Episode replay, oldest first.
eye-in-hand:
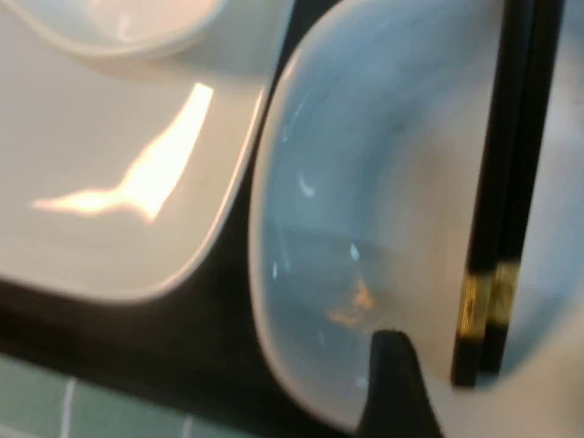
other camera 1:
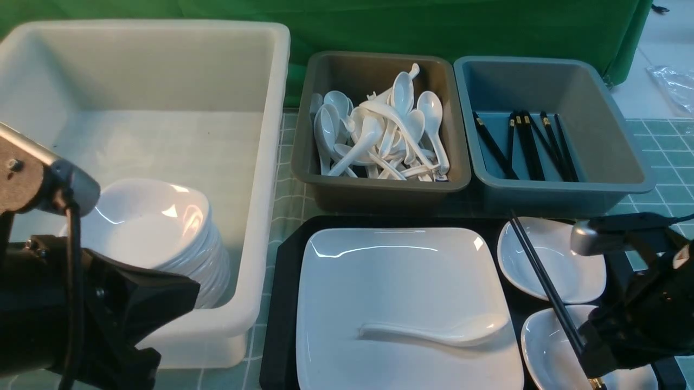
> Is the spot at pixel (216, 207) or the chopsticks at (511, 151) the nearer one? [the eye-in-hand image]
chopsticks at (511, 151)
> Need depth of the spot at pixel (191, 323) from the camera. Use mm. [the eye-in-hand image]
190
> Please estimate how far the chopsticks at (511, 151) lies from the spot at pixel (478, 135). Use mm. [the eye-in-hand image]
22
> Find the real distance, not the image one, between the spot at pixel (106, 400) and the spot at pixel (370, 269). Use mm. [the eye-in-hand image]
115
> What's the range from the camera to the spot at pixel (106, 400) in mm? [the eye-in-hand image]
208
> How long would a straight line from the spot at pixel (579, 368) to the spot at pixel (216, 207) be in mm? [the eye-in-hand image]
121
